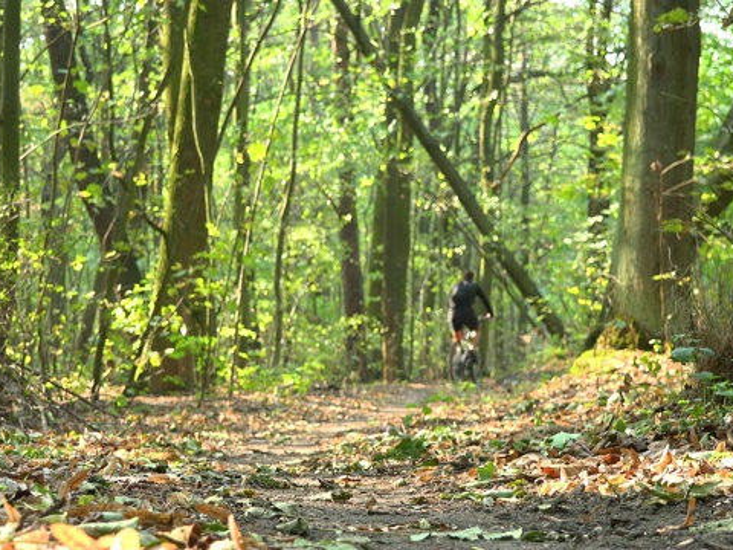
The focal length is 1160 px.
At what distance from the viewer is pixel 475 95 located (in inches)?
992

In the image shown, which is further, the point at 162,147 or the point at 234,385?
the point at 162,147

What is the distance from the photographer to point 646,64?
1181 cm

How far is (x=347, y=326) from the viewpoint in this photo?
24.3 metres

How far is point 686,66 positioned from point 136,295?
251 inches

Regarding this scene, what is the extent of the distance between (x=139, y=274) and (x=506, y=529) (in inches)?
528

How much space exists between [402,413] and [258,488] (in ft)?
25.2

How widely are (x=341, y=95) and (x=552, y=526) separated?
15379mm

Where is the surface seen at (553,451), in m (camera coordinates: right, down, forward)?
(1.08, 1.02, 6.70)

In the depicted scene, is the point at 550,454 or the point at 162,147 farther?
the point at 162,147

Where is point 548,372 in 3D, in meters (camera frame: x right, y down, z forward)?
(2.73, 1.45, 17.41)

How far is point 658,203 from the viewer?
35.9 feet

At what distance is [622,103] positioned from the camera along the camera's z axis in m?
19.4

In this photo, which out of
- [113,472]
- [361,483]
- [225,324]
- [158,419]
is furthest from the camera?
[225,324]

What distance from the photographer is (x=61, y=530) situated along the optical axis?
284cm

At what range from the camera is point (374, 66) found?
674 inches

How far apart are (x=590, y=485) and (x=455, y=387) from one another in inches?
532

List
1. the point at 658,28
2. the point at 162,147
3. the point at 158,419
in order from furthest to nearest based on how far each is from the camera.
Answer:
the point at 162,147, the point at 158,419, the point at 658,28

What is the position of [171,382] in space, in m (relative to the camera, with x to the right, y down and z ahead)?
(-2.28, 1.26, 13.61)

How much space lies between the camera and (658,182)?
11633 millimetres

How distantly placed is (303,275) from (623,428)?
75.9ft

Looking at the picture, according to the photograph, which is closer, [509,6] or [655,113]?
[655,113]

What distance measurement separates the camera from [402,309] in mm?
25188
